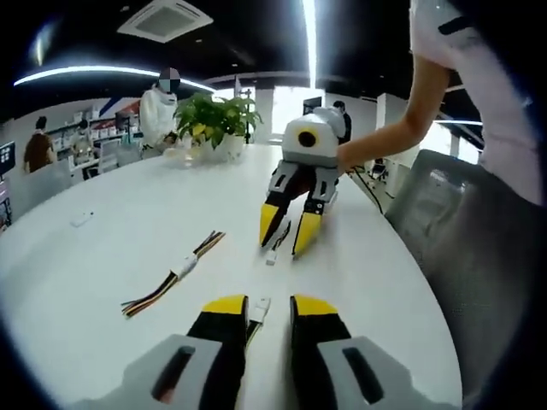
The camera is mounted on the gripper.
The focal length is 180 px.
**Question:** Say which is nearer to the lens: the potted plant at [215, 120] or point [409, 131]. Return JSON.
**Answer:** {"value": "point [409, 131]"}

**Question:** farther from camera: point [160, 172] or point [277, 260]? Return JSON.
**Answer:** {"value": "point [160, 172]"}

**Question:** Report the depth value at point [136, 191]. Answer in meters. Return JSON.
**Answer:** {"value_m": 0.371}

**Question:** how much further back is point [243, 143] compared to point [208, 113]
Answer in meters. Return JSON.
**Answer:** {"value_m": 0.129}

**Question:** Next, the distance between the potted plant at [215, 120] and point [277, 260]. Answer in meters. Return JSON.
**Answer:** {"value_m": 0.628}

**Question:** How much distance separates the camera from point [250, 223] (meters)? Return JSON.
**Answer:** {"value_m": 0.263}

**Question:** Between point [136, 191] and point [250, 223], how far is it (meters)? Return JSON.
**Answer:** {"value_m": 0.349}

